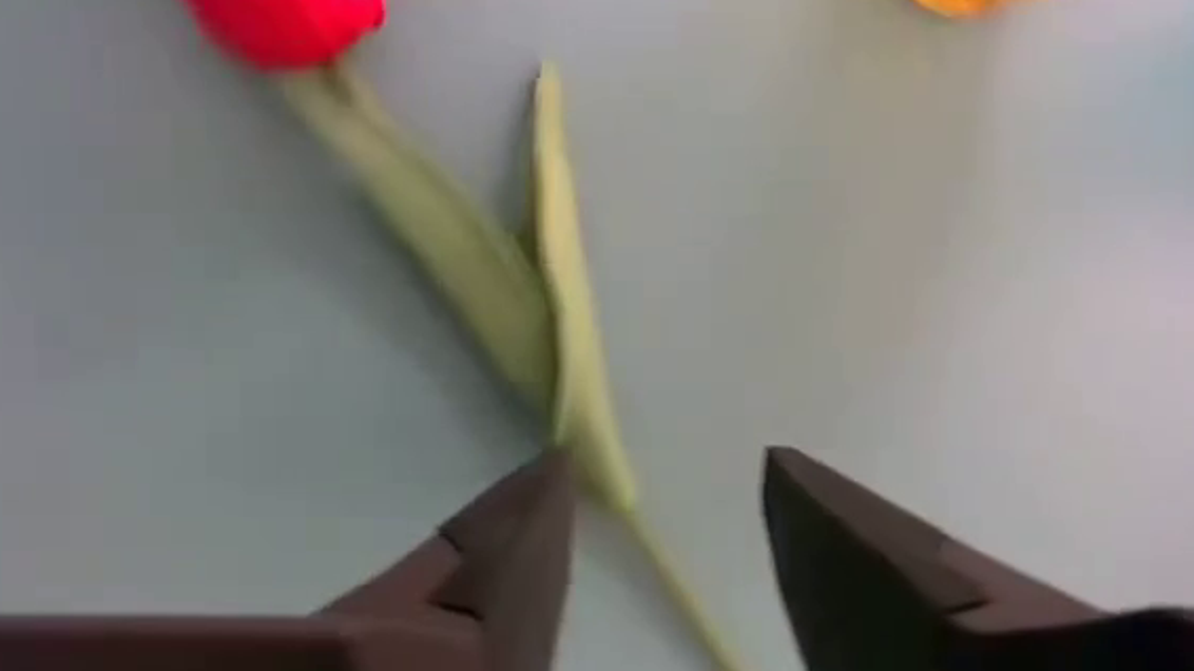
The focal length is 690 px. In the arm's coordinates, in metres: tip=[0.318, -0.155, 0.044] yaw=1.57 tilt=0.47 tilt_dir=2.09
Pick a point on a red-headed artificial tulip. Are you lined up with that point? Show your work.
Red-headed artificial tulip: at (283, 17)
Spot straight below the gripper: (562, 419)
Gap right in the image ≈ -0.054 m
Gap up in the image ≈ 0.080 m
Image right, in the arm's axes = (cos(yaw), sin(yaw)) = (cos(1.57), sin(1.57)) = (0.001, 1.000)
Image up, in the arm's axes = (-sin(yaw), cos(yaw)) = (-1.000, 0.001)
Move = gap right × image right + gap up × image up = -0.054 × (0.001, 1.000) + 0.080 × (-1.000, 0.001) = (-0.080, -0.054) m
Goal = tip + move = (0.318, -0.155) + (-0.080, -0.054) = (0.238, -0.209) m
Distance to move = √((-0.080)² + (-0.054)²) = 0.097 m
Lined up (within 0.02 m)? 0.097 ≥ 0.02, so no
